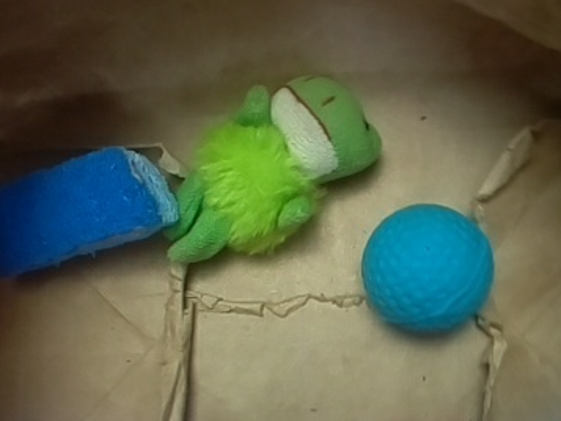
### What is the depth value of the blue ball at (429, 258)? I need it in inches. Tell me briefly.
In this image, the depth of the blue ball at (429, 258) is roughly 5.9 in.

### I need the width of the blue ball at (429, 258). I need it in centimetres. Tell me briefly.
The blue ball at (429, 258) measures 3.9 cm across.

